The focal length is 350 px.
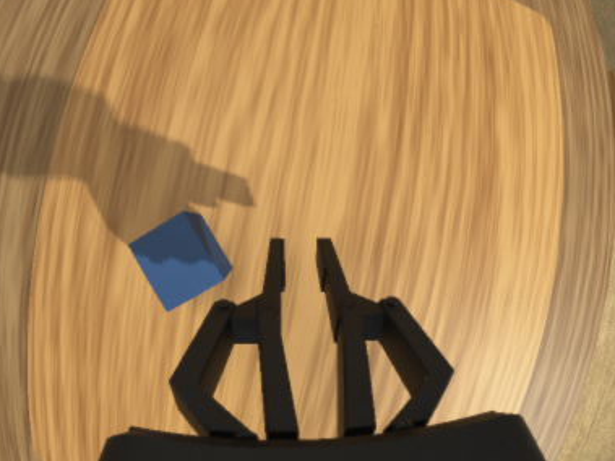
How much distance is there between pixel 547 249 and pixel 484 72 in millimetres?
145

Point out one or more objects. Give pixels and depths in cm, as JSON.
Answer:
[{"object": "block", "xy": [180, 258], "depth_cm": 15.5}]

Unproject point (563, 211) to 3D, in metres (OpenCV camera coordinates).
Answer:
(0.213, -0.007, 0.240)

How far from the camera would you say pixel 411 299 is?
0.720 feet

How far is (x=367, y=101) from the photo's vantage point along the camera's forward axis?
21.4cm

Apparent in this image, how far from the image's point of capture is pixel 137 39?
0.194 m

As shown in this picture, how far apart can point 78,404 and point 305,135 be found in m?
0.246

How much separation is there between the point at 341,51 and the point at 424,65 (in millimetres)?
61

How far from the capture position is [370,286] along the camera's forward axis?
0.216 meters

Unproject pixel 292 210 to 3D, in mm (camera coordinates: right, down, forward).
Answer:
(-9, -12, 209)

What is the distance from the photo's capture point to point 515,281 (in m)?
0.230

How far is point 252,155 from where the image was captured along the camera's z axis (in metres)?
0.206

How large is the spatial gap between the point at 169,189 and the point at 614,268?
2.048 metres

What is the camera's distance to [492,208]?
0.227 meters

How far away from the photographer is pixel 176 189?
20.0 cm
